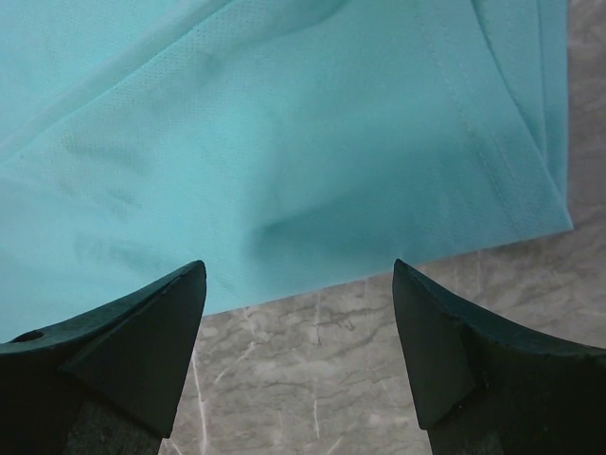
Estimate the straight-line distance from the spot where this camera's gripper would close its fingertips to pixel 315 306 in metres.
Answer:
0.05

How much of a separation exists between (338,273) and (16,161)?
0.18 metres

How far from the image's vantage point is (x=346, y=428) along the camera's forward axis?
0.22 m

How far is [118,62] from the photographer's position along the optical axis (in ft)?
0.54

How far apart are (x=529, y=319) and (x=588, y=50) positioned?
0.11 meters

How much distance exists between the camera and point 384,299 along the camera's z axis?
7.06 inches

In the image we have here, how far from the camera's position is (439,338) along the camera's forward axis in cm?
9.4

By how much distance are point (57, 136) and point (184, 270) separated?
117mm

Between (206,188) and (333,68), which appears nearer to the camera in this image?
(333,68)

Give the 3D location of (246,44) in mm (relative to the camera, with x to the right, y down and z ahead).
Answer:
(-26, -74, 150)

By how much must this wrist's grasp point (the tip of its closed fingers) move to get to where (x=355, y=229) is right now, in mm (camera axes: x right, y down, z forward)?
(26, -17, 20)

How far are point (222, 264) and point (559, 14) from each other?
173 millimetres

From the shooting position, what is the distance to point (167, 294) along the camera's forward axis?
0.11m

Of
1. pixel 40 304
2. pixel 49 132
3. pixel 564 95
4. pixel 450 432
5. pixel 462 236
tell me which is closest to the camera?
pixel 450 432

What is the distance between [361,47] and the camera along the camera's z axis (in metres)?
0.14

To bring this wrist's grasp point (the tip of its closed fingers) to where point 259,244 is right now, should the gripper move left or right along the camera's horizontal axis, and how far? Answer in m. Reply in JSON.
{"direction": "left", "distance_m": 0.020}

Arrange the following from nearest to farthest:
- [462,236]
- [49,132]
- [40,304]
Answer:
1. [462,236]
2. [49,132]
3. [40,304]

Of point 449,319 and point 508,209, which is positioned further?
point 508,209

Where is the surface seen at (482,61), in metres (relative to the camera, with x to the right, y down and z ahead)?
(0.063, -0.060, 0.134)

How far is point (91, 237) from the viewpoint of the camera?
0.675 ft

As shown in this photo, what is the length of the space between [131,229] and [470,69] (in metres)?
0.18

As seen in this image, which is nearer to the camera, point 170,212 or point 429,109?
point 429,109

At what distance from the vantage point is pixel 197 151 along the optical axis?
0.565 ft

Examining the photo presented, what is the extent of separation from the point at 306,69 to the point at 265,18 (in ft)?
0.08

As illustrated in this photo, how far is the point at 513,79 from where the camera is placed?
13.4 cm

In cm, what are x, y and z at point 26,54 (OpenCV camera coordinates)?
(-13.4, -8.0, 17.3)

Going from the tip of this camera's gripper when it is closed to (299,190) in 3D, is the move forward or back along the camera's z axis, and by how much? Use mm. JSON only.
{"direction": "forward", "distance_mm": 19}
